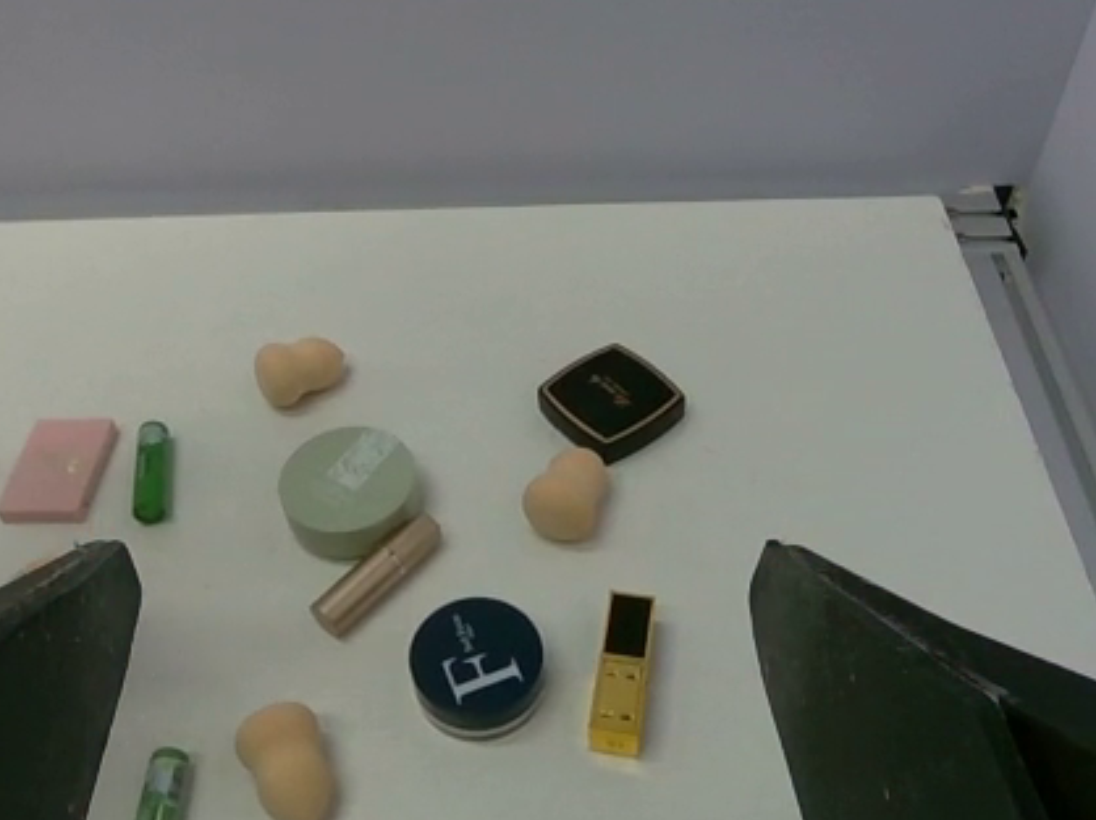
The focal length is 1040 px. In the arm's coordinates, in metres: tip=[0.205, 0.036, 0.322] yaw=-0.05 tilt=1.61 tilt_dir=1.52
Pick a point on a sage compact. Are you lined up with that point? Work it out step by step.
Sage compact: at (347, 491)
Where the gripper would land, going straight down: below the picture
Offset right in the picture ≈ -0.086 m
Offset up in the picture ≈ 0.263 m
Picture right, in the arm's axes = (cos(yaw), sin(yaw)) = (cos(-0.05), sin(-0.05)) = (0.999, -0.050)
Picture up, in the arm's axes = (-sin(yaw), cos(yaw)) = (0.050, 0.999)
Move = offset right · picture right + offset up · picture up = -0.086 · (0.999, -0.050) + 0.263 · (0.050, 0.999) = (-0.073, 0.267) m
Goal = tip + move = (0.205, 0.036) + (-0.073, 0.267) = (0.132, 0.303) m
Distance to move = √((-0.073)² + 0.267²) = 0.277 m
Lined up (within 0.02 m)? 0.277 ≥ 0.02, so no
